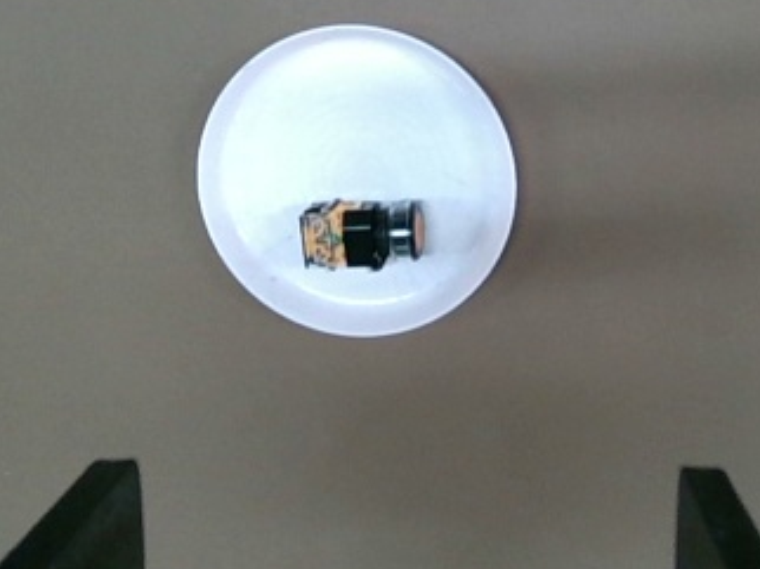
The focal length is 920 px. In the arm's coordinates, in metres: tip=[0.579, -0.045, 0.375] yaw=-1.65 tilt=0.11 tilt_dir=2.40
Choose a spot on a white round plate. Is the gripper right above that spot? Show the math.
White round plate: at (348, 112)
Going straight down, the gripper lands at: (495, 134)
Gap right in the picture ~ -0.085 m
Gap up in the picture ~ 0.012 m
Picture right, in the arm's axes = (cos(yaw), sin(yaw)) = (cos(-1.65), sin(-1.65)) = (-0.079, -0.997)
Picture up, in the arm's axes = (-sin(yaw), cos(yaw)) = (0.997, -0.079)
Move = gap right * picture right + gap up * picture up = -0.085 * (-0.079, -0.997) + 0.012 * (0.997, -0.079) = (0.019, 0.084) m
Goal = tip + move = (0.579, -0.045) + (0.019, 0.084) = (0.598, 0.039) m
Length of the move = sqrt(0.019**2 + 0.084**2) = 0.086 m
Lined up (within 0.02 m)? 0.086 >= 0.02, so no
